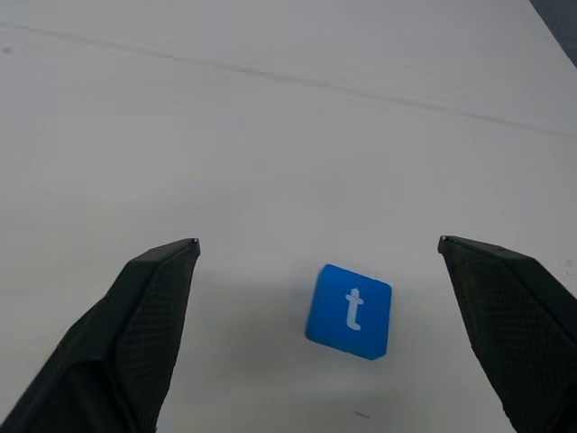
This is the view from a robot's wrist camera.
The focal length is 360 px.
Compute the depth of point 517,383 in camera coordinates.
Around 2.7 inches
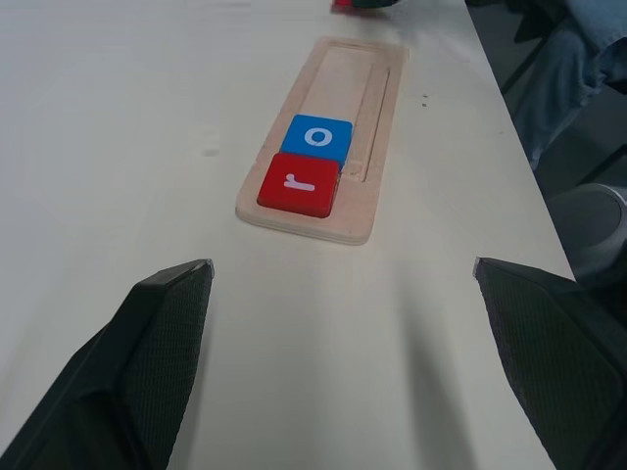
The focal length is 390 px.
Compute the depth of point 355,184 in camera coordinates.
Around 7.2 inches
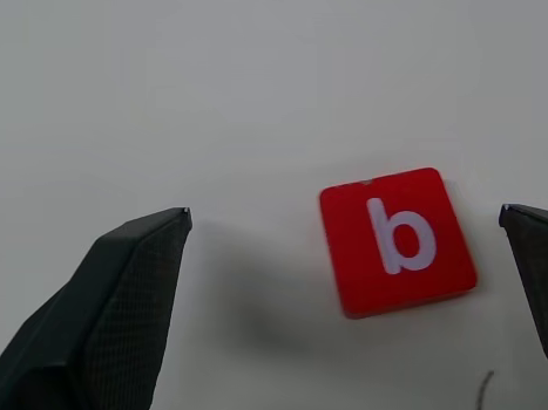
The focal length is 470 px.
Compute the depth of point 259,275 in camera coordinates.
Around 4.8 inches
